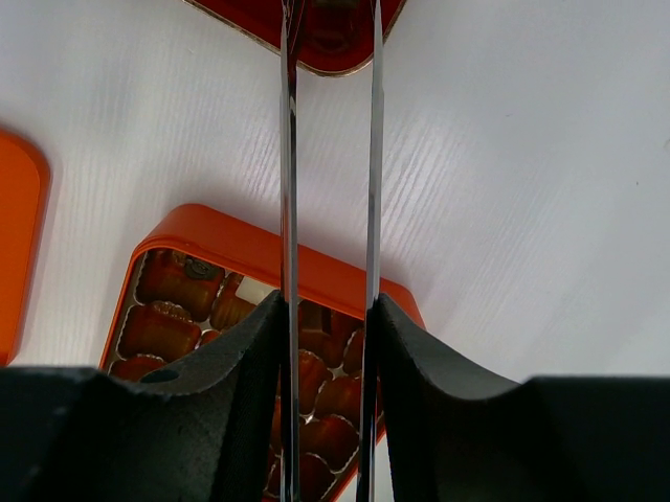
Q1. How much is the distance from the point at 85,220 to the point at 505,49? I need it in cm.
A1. Around 27.3 centimeters.

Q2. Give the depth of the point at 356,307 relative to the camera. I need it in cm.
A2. Around 23.3 centimeters.

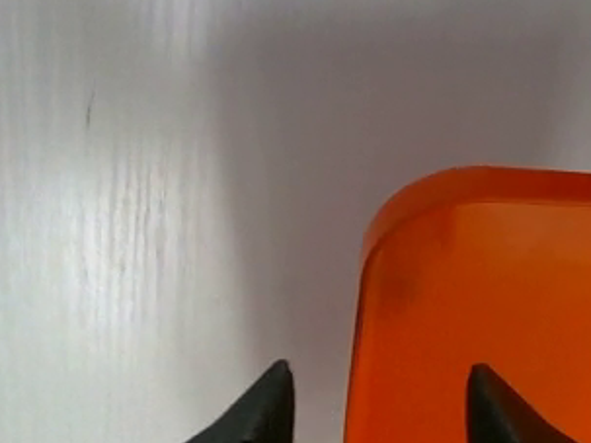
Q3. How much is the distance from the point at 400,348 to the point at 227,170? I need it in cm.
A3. Around 9.6 centimeters.

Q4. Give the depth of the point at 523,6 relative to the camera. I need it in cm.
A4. Around 25.4 centimeters.

